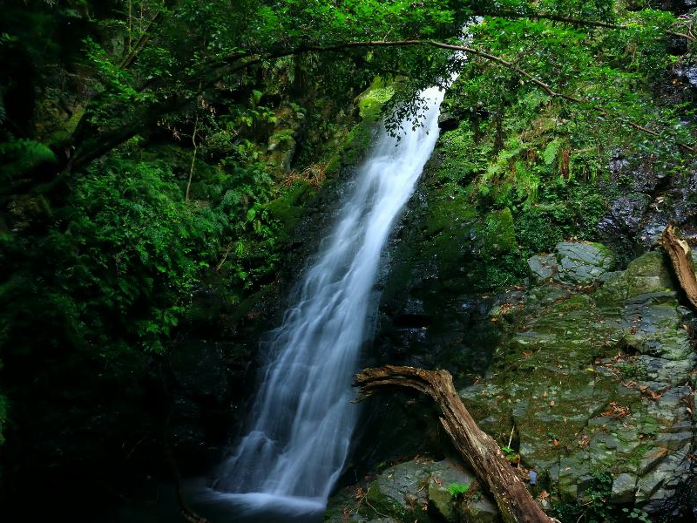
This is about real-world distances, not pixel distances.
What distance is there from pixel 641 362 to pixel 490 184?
464 centimetres

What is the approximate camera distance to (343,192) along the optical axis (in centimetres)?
1204

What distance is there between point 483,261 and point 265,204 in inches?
248

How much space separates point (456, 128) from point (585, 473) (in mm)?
8704

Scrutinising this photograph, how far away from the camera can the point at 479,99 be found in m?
5.84

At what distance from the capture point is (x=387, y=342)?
25.1 ft

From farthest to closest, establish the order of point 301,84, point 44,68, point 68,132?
point 301,84
point 68,132
point 44,68

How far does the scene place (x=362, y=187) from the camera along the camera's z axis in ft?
38.9

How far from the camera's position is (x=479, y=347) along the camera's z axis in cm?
661

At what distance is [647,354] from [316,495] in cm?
505

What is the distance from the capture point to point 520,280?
7.40m

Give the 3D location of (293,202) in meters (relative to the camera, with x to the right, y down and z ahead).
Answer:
(-1.47, -1.57, 11.98)

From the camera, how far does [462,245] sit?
26.9 ft

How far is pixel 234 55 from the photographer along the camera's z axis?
557 cm

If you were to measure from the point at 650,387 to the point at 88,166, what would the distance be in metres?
9.40

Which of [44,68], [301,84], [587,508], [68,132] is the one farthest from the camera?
[301,84]

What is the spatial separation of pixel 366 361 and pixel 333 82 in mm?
4681

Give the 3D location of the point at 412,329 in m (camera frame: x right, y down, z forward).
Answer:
(1.07, 1.14, 7.46)

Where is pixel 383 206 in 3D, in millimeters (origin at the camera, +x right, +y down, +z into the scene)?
(864, -1348, 10912)

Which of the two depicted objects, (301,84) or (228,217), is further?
(301,84)

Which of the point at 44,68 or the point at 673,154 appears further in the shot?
the point at 44,68

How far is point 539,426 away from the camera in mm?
4687
